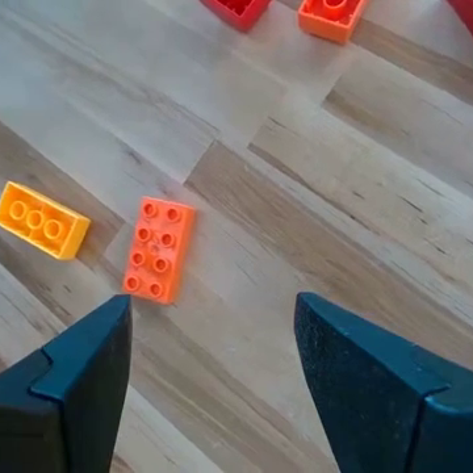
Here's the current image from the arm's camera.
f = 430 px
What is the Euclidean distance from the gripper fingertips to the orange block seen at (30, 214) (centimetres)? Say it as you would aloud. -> Twenty-two centimetres
